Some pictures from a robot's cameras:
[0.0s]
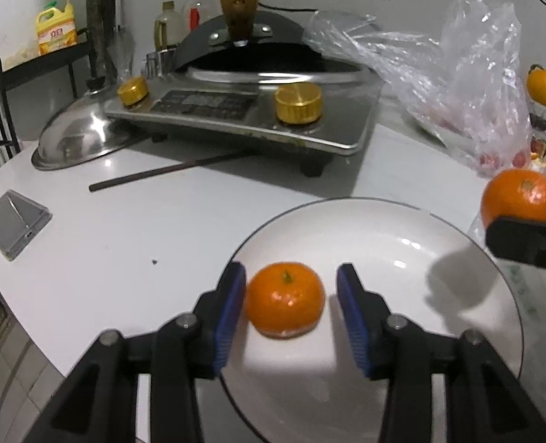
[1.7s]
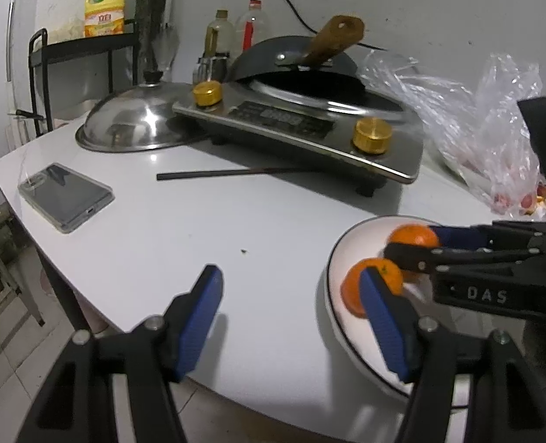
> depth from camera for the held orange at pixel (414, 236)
Along the camera's viewing axis, the held orange at pixel (414, 236) is 17.6 centimetres out.
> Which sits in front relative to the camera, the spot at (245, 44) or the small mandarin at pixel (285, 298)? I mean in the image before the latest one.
Comparing how far the spot at (245, 44) and the small mandarin at pixel (285, 298) are from the camera, the nearer is the small mandarin at pixel (285, 298).
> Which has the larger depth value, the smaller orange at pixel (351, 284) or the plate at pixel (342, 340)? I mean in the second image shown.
Of the smaller orange at pixel (351, 284) and the plate at pixel (342, 340), the one with the larger depth is the smaller orange.
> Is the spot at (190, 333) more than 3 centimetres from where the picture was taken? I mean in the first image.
yes
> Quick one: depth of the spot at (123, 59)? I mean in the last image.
The spot at (123, 59) has a depth from the camera of 74.4 centimetres.
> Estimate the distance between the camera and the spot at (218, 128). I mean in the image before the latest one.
The camera is separated from the spot at (218, 128) by 22.3 centimetres.
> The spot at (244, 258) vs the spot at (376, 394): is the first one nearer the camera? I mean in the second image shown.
no
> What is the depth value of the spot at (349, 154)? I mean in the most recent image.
The camera is separated from the spot at (349, 154) by 24.8 centimetres.
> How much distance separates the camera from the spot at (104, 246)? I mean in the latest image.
Relative to the camera, the spot at (104, 246) sits at a depth of 20.1 centimetres.
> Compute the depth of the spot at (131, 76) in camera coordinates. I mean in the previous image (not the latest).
Judging by eye, the spot at (131, 76) is 74.3 centimetres from the camera.
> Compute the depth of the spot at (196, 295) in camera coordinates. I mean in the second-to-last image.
The range from the camera to the spot at (196, 295) is 16.3 centimetres.
